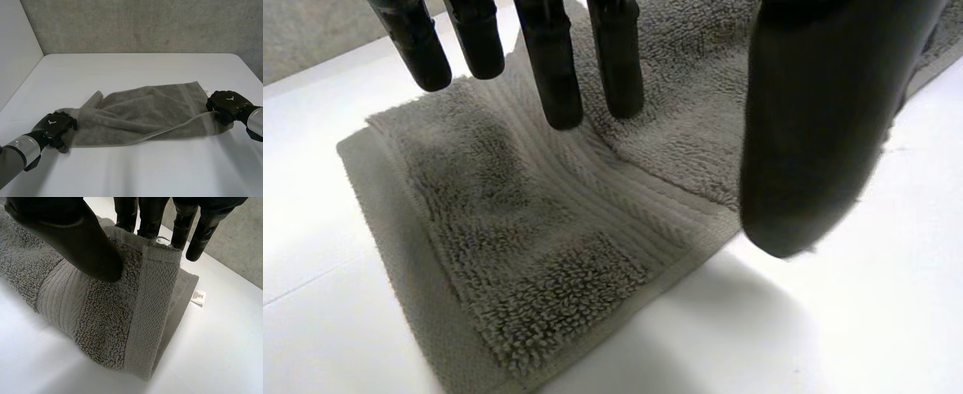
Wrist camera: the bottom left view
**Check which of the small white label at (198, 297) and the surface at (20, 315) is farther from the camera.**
small white label at (198, 297)

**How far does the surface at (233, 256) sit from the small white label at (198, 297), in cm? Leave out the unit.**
37.5

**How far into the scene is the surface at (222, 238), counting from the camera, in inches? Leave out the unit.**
22.5

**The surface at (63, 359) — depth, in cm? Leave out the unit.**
14.4

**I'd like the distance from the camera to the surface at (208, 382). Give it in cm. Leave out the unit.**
18.1

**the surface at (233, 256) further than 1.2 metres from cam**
no

